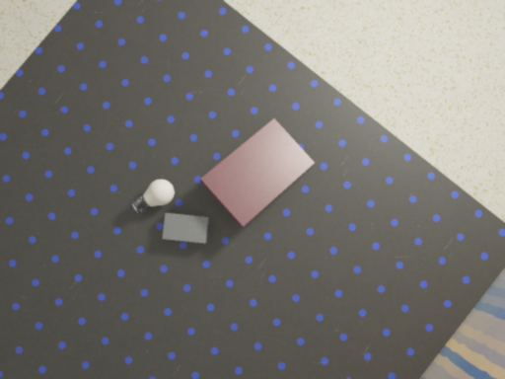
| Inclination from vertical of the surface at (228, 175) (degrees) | 73° |
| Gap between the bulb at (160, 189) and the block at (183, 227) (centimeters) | 1.5cm |
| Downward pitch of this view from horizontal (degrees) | 86° |
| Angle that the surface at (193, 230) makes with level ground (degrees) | 0° |
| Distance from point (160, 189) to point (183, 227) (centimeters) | 8.3cm |
